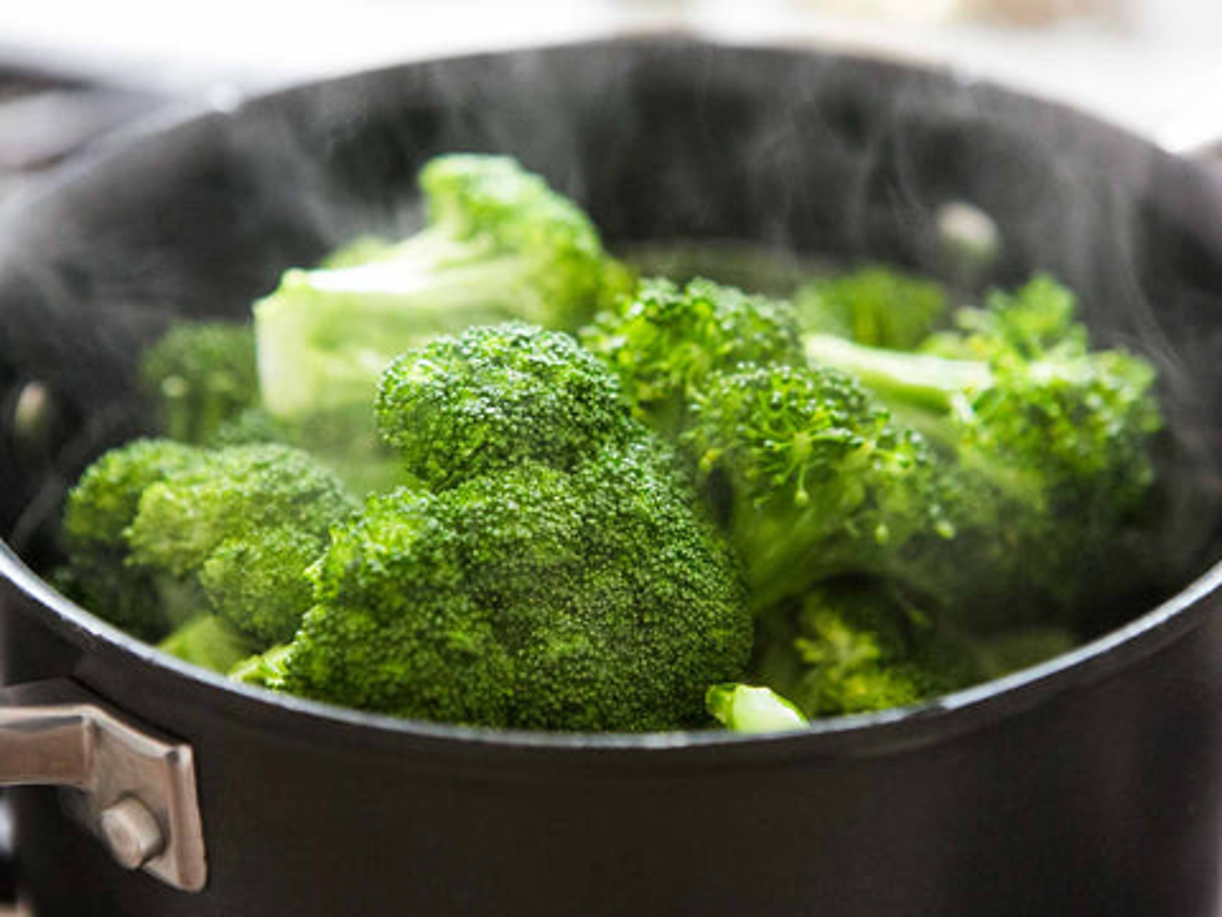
- Does the broccoli at x=523, y=559 measure less than 0.03 m from side to side?
Options: No | Yes
- No
- Can you tell how far the broccoli stem at x=899, y=373 is from the camera?
Options: 0.248 m | 0.417 m | 0.699 m | 1.173 m
- 0.417 m
- What's the range from the camera to the broccoli at x=523, y=559?
Options: 0.351 m | 0.755 m
- 0.351 m
- Between the broccoli at x=523, y=559 and the broccoli stem at x=899, y=373, how far is it?
Options: 0.052 m | 0.191 m | 0.100 m | 0.367 m
- 0.100 m
